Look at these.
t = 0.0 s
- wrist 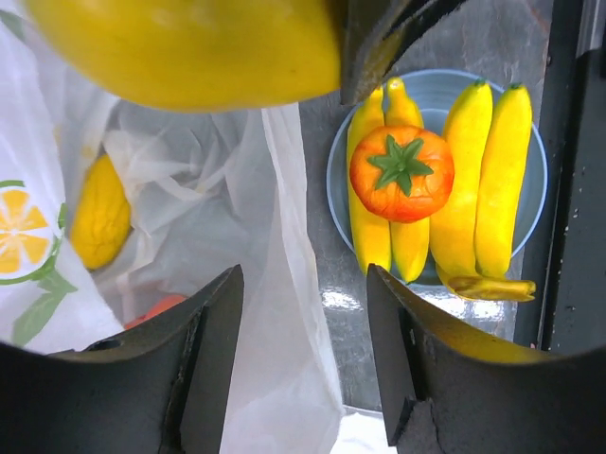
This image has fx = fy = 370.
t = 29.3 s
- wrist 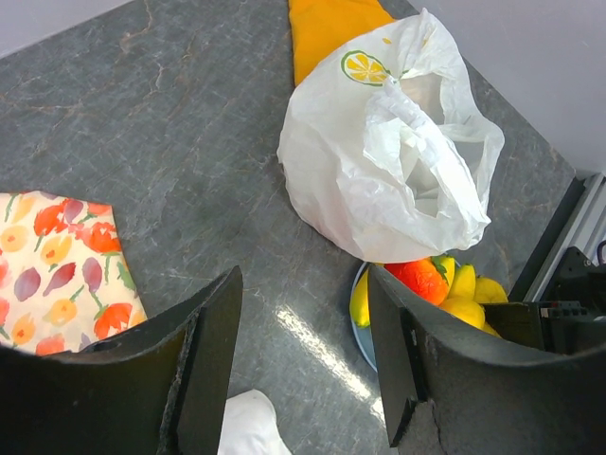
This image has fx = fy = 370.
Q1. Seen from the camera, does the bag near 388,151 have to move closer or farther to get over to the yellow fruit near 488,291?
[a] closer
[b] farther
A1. b

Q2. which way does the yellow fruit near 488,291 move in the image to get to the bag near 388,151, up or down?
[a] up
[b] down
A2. a

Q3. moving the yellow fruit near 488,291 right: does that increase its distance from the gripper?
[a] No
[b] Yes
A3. b

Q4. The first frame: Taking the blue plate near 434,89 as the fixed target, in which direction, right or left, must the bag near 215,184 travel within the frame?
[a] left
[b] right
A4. b

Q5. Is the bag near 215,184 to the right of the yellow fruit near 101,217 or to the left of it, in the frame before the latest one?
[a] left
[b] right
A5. b

